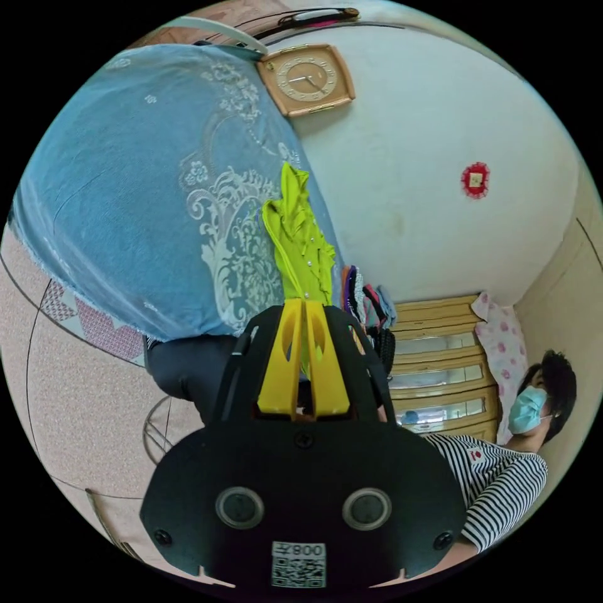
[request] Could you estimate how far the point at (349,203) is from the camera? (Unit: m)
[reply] It's 1.444 metres away.
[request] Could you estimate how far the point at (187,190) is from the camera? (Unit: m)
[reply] It's 0.275 metres away.
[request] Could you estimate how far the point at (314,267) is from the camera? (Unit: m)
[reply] It's 1.003 metres away.
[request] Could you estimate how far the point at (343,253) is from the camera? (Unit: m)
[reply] It's 2.009 metres away.
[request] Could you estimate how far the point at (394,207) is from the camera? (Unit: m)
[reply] It's 1.386 metres away.
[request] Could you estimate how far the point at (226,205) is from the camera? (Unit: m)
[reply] It's 0.391 metres away.
